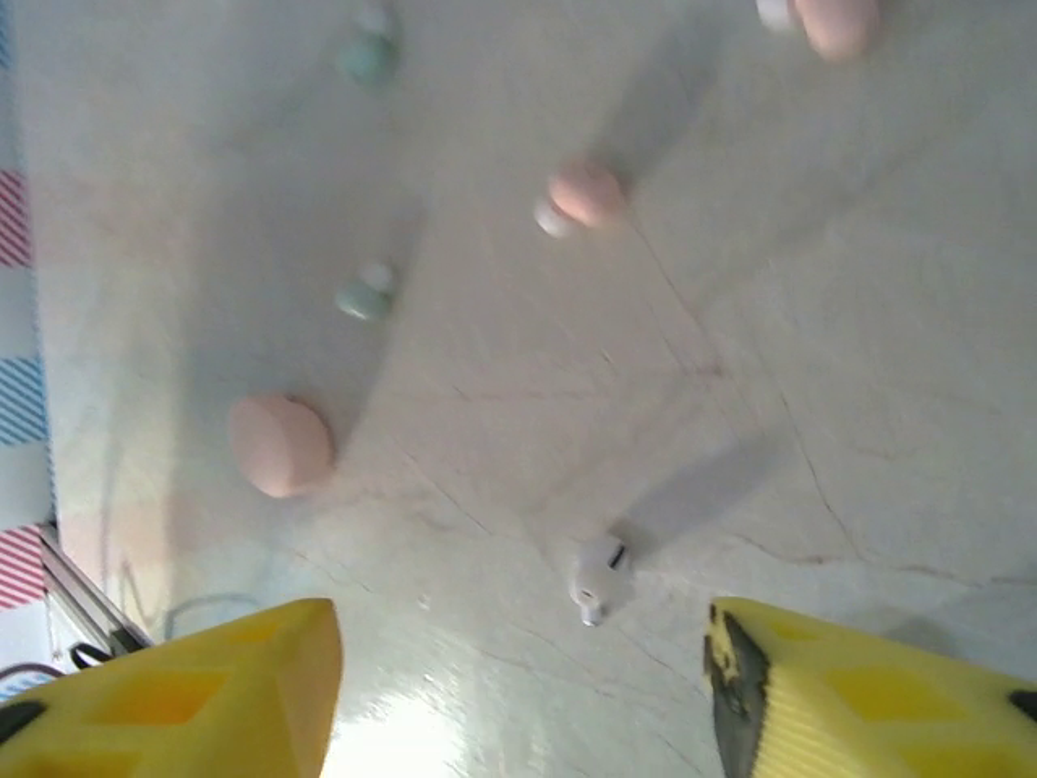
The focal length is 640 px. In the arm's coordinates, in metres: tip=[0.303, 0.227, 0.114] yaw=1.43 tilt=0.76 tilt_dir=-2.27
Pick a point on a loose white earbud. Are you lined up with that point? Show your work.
Loose white earbud: at (600, 579)
Going straight down, the gripper lands at: (753, 496)
Gap right in the image ~ -0.048 m
Gap up in the image ~ -0.035 m
Image right, in the arm's axes = (cos(yaw), sin(yaw)) = (cos(1.43), sin(1.43)) = (0.140, 0.990)
Image up, in the arm's axes = (-sin(yaw), cos(yaw)) = (-0.990, 0.140)
Move = gap right * image right + gap up * image up = -0.048 * (0.140, 0.990) + (-0.035) * (-0.990, 0.140) = (0.028, -0.052) m
New position = tip + move = (0.303, 0.227) + (0.028, -0.052) = (0.331, 0.175) m
Length of the move = sqrt(0.028**2 + (-0.052)**2) = 0.059 m
Lined up (within 0.02 m)? 0.059 >= 0.02, so no
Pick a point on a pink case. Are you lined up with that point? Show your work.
Pink case: at (281, 444)
Going straight down, the gripper lands at: (753, 496)
Gap right in the image ~ -0.193 m
Gap up in the image ~ -0.002 m
Image right, in the arm's axes = (cos(yaw), sin(yaw)) = (cos(1.43), sin(1.43)) = (0.140, 0.990)
Image up, in the arm's axes = (-sin(yaw), cos(yaw)) = (-0.990, 0.140)
Move = gap right * image right + gap up * image up = -0.193 * (0.140, 0.990) + (-0.002) * (-0.990, 0.140) = (-0.025, -0.191) m
New position = tip + move = (0.303, 0.227) + (-0.025, -0.191) = (0.278, 0.036) m
Length of the move = sqrt((-0.025)**2 + (-0.191)**2) = 0.193 m
Lined up (within 0.02 m)? 0.193 >= 0.02, so no
